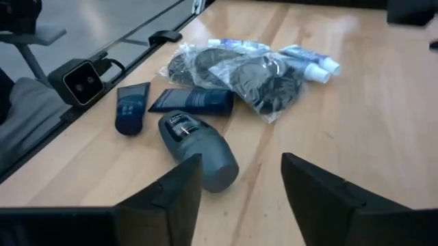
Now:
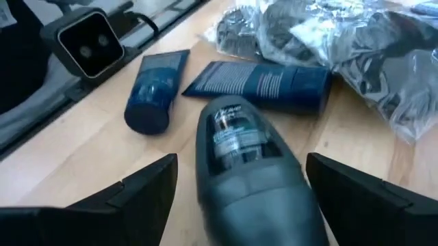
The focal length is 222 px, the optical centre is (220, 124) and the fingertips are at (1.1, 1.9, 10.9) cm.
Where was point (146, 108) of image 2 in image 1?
[128, 119]
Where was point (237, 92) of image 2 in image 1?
[181, 106]
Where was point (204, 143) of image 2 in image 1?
[168, 133]
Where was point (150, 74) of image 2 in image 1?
[126, 99]
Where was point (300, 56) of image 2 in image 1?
[215, 83]
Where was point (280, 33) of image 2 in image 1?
[204, 70]
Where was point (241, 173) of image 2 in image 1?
[191, 136]
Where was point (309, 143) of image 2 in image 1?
[223, 130]
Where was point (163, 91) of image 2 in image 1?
[137, 108]
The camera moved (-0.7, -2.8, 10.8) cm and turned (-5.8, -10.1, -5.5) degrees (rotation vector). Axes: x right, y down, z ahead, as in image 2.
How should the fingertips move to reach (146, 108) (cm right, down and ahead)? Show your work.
Match in image 1: (128, 119)
Lens distortion: small
With the camera's turn undone = (128, 119) rotated by (5.8, 10.1, 5.5) degrees = (172, 91)
Shift in x = 172 − 146 = 26 px
Pixels from centre = 172 − 220 = -48 px
Depth = (focal length × move right − pixels from centre × move ahead) ÷ shift = (222 × (-0.7) − (-48) × 10.8) ÷ 26 = (-155.4 − (-518.4)) ÷ 26 = 363 ÷ 26 = 14.0 cm
Right of the camera = (x − centre x) × depth ÷ focal length = (146 − 220) × 14.0 ÷ 222 = -4.7 cm
Down from the camera = (y − centre y) × depth ÷ focal length = (108 − 124) × 14.0 ÷ 222 = -1.0 cm
From the fingertips = (right, down, depth) − fingertips = (-4.7, -1.0, 14.0) − (1.1, 1.9, 10.9) = (-5.8, -2.9, 3.1) cm
Between the fingers? no
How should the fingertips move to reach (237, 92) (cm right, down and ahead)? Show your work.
Match in image 1: (181, 106)
Lens distortion: small, but the parallax is too slight for a reliable depth
Estimated depth ≈ 14.9 cm
Right of the camera = (x − centre x) × depth ÷ focal length = (237 − 220) × 14.9 ÷ 222 = 1.1 cm
Down from the camera = (y − centre y) × depth ÷ focal length = (92 − 124) × 14.9 ÷ 222 = -2.1 cm
From the fingertips = (right, down, depth) − fingertips = (1.1, -2.1, 14.9) − (1.1, 1.9, 10.9) = (0.0, -4.0, 4.0) cm
Between the fingers? no
